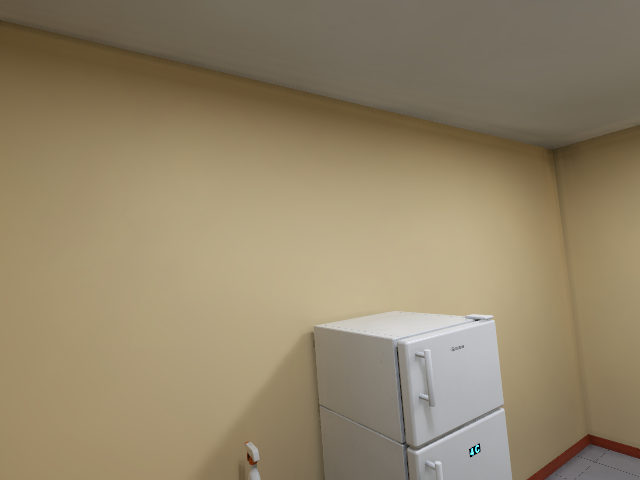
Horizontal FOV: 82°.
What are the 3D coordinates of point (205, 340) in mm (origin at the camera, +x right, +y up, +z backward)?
(-474, -416, -1536)

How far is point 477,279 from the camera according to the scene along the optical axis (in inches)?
102.91

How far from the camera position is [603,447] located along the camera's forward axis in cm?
317.4

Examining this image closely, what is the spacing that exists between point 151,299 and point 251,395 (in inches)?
23.59

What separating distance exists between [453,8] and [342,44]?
1.450ft

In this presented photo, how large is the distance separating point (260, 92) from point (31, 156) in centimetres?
97.7

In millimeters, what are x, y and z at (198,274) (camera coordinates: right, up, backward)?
(-507, -144, -1548)

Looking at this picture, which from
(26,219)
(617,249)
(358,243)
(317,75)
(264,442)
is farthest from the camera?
(617,249)

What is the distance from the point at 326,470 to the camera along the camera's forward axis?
5.628 feet

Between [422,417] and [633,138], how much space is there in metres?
3.075

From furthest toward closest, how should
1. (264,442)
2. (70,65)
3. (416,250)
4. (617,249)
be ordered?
(617,249)
(416,250)
(264,442)
(70,65)

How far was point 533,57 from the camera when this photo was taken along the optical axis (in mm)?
1785

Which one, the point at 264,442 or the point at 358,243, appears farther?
the point at 358,243

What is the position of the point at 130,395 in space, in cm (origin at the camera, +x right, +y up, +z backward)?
(-69.7, -57.2, -136.6)

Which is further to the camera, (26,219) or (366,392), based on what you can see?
(366,392)

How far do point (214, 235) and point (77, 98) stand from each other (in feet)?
2.320

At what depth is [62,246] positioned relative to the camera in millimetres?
1298

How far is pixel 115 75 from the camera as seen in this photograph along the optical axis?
1450 mm

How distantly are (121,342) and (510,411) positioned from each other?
2.616 meters

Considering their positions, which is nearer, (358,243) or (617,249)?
(358,243)

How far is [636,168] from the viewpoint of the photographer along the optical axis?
295.5 centimetres

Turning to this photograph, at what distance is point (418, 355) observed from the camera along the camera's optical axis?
4.231 feet

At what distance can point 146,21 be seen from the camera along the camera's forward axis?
4.363 ft
